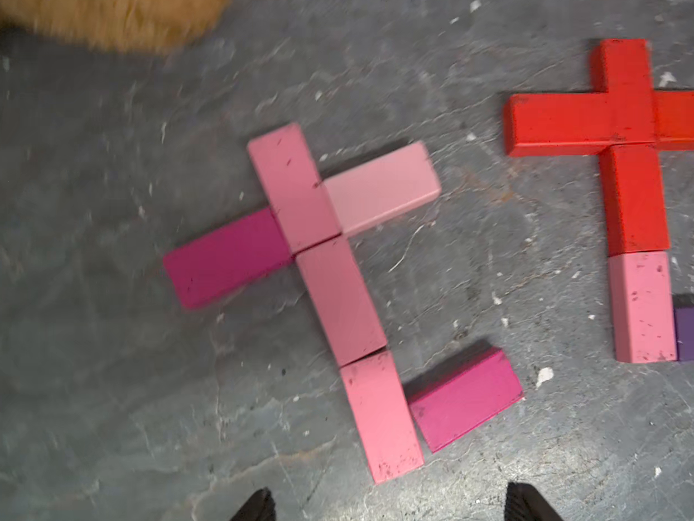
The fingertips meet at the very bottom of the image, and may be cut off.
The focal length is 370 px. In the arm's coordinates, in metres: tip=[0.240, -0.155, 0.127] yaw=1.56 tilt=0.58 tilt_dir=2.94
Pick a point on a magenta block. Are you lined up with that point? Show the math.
Magenta block: pixel (463, 400)
Where the gripper would land: (371, 427)
Offset right in the image ≈ 0.051 m
Offset up in the image ≈ 0.012 m
Image right, in the arm's axes = (cos(yaw), sin(yaw)) = (cos(1.56), sin(1.56)) = (0.011, 1.000)
Image up, in the arm's axes = (-sin(yaw), cos(yaw)) = (-1.000, 0.011)
Move = offset right × image right + offset up × image up = 0.051 × (0.011, 1.000) + 0.012 × (-1.000, 0.011) = (-0.011, 0.051) m
New position = tip + move = (0.240, -0.155) + (-0.011, 0.051) = (0.229, -0.104) m
Distance to move = √((-0.011)² + 0.051²) = 0.052 m
Lined up (within 0.02 m)? 0.052 ≥ 0.02, so no
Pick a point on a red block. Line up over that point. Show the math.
Red block: pixel (631, 175)
Where the gripper would land: (371, 427)
Offset right in the image ≈ 0.154 m
Offset up in the image ≈ 0.133 m
Image right, in the arm's axes = (cos(yaw), sin(yaw)) = (cos(1.56), sin(1.56)) = (0.011, 1.000)
Image up, in the arm's axes = (-sin(yaw), cos(yaw)) = (-1.000, 0.011)
Move = offset right × image right + offset up × image up = 0.154 × (0.011, 1.000) + 0.133 × (-1.000, 0.011) = (-0.131, 0.155) m
New position = tip + move = (0.240, -0.155) + (-0.131, 0.155) = (0.109, 0.000) m
Distance to move = √((-0.131)² + 0.155²) = 0.203 m
Lined up before the move (within 0.02 m)? 0.203 ≥ 0.02, so no
